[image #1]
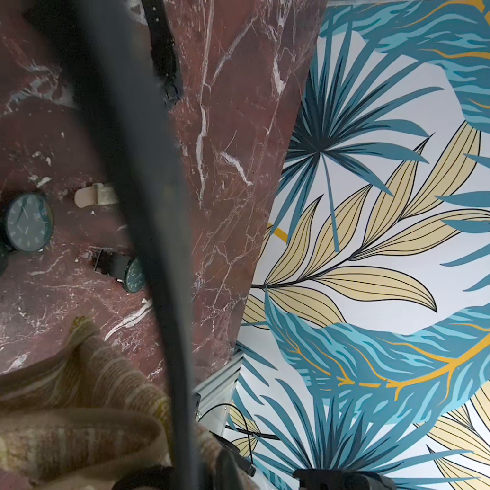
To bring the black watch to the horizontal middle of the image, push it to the right.
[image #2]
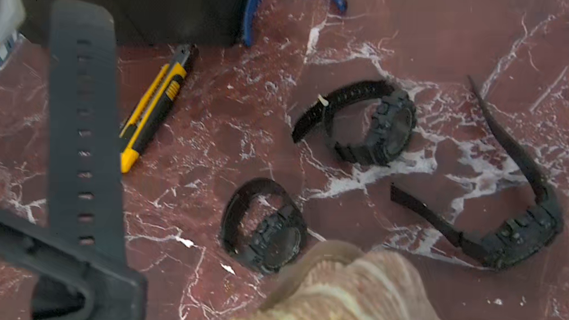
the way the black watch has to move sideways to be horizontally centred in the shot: left.
